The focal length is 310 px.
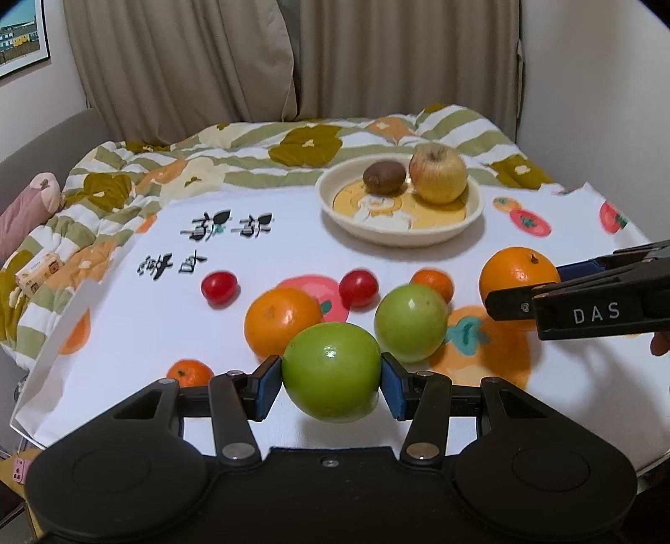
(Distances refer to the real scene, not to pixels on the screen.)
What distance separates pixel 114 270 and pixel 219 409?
1.151ft

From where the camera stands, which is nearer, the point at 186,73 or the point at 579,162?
the point at 579,162

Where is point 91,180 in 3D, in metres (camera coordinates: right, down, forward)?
(-0.945, -0.436, 0.906)

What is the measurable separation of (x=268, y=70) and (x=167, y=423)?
1.31 metres

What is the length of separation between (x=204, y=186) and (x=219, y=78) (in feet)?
2.32

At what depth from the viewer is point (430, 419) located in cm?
7.6

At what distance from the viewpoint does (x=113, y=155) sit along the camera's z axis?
3.352 feet

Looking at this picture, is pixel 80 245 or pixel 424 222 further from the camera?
pixel 80 245

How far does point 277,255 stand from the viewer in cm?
32.3

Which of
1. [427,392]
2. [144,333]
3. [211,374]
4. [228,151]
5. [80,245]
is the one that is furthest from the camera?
[228,151]

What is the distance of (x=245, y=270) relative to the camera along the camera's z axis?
311 mm

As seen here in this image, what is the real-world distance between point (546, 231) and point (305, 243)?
0.988 feet

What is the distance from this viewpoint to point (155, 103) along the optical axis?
3.853ft

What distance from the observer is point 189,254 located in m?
0.34

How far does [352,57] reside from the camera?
1.05m

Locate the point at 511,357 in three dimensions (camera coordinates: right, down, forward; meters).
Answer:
(0.143, 0.052, 0.213)

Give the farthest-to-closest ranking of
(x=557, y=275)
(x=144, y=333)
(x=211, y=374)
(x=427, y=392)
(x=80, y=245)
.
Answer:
(x=80, y=245)
(x=144, y=333)
(x=211, y=374)
(x=557, y=275)
(x=427, y=392)

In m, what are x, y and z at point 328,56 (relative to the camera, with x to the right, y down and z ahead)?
(-0.009, -0.999, 1.058)

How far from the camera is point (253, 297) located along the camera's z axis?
28.3 cm

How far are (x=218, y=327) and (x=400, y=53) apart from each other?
1.35m

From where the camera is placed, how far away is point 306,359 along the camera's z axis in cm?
13.4

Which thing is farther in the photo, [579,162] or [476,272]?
[579,162]

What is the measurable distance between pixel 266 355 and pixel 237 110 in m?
1.38
